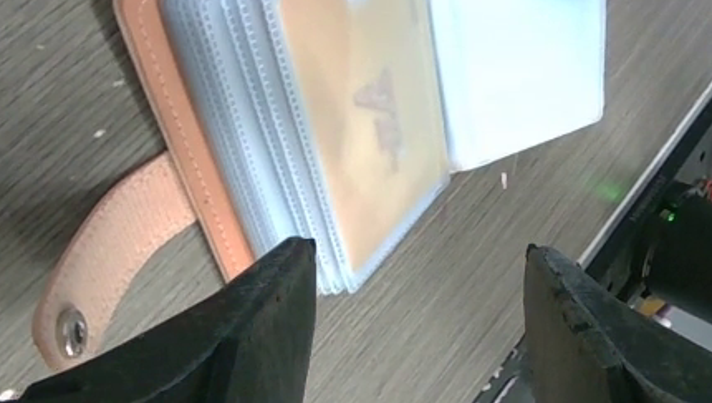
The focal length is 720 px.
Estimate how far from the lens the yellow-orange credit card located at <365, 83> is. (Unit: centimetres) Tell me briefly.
Around 18.2cm.
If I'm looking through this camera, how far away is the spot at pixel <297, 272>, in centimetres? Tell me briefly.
12.9cm, roughly.
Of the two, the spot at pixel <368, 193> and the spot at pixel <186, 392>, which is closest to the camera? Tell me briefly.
That would be the spot at pixel <186, 392>.
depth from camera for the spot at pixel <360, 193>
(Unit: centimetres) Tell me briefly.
That's 19.4cm.
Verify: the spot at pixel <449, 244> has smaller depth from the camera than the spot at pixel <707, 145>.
yes
